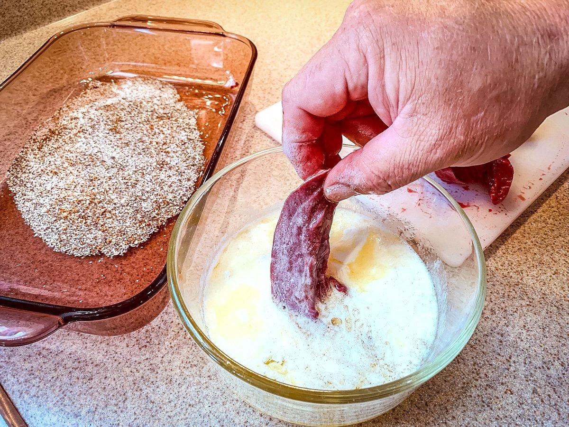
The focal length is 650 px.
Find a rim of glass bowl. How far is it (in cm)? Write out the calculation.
Pixel: (312, 392)
Edges: (169, 285), (463, 347)
Span in pixels = sqrt((463 - 169)^2 + (347 - 285)^2) = 300 px
Physical span: about 16.8 cm
Distance from the camera = focal length * physical span / span in pixels = 650 * 16.8 / 300 = 36.4 cm
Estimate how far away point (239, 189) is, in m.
0.492
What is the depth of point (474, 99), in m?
0.333
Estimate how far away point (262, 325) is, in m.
0.423
